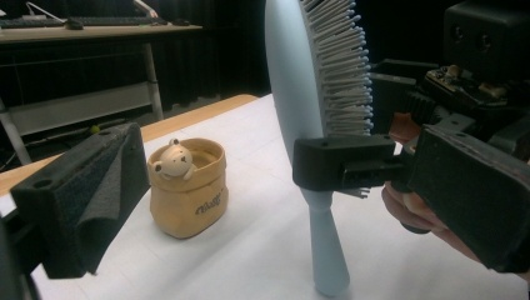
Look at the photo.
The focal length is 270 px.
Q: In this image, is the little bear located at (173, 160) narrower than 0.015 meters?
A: nope
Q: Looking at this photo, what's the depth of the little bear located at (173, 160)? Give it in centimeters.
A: 22.9
